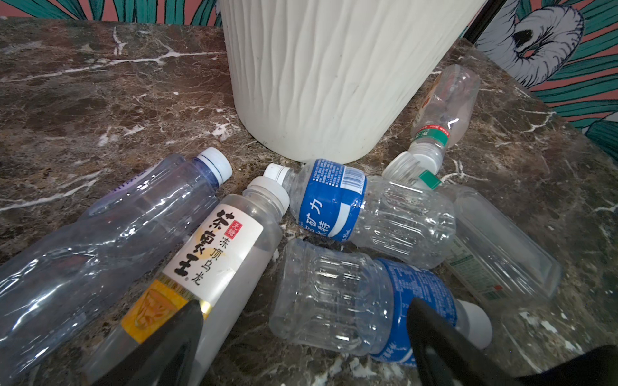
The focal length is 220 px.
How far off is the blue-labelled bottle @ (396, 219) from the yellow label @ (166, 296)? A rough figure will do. 16 centimetres
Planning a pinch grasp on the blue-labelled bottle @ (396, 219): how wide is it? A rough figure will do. 5 centimetres
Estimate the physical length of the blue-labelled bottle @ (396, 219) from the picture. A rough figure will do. 15 centimetres
